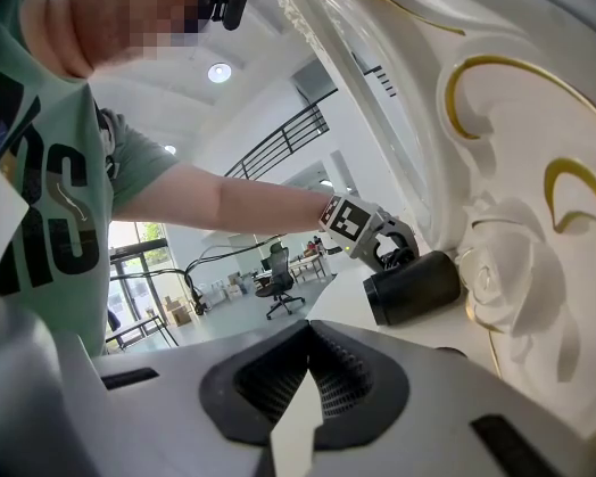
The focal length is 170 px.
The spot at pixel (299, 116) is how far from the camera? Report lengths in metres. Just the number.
3.42
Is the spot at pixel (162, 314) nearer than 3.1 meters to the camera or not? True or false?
False.
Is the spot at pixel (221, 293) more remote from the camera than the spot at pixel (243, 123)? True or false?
True.
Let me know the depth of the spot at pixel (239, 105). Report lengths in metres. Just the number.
4.14
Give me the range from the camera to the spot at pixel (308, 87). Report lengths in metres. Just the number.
4.13
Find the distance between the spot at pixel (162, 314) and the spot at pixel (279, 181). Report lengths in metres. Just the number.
5.29
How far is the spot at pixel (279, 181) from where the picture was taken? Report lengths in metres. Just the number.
3.94
